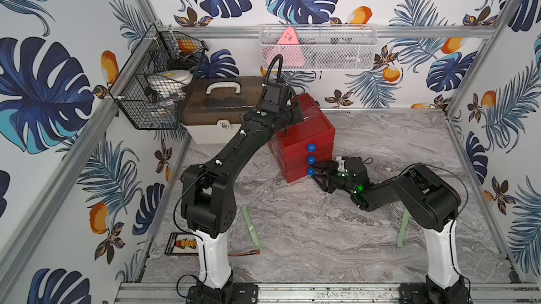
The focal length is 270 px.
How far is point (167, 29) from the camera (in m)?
0.934
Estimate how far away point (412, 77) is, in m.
1.131
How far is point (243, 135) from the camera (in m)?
0.597
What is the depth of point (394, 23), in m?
0.942
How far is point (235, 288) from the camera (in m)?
0.773
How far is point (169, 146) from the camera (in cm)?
106.9
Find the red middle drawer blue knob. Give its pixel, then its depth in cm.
(315, 156), 92.7 cm
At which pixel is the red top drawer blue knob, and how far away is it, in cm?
(314, 145), 87.1 cm
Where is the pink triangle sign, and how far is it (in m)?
(289, 38), 0.901 m
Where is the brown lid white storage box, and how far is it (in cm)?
(214, 110), 98.9 cm
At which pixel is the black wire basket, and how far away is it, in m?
(152, 92), 0.848 m
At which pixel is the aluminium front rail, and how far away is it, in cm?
(129, 301), 77.1 cm
